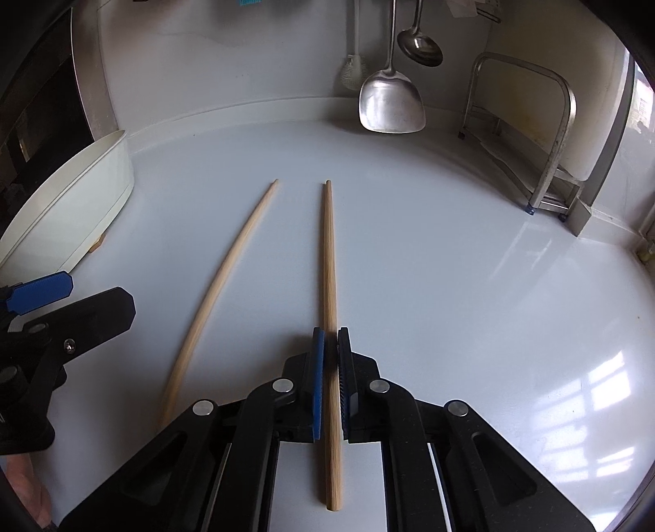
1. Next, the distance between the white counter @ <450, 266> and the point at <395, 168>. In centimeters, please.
About 13.9 cm, straight-line.
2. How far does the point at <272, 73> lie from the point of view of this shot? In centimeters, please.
It's 29.5 cm away.
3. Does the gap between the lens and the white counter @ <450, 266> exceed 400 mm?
No.
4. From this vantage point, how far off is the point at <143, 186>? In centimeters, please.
I'd estimate 24.7 cm.
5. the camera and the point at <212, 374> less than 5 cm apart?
No.
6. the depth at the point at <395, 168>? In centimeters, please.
About 24.5 cm.
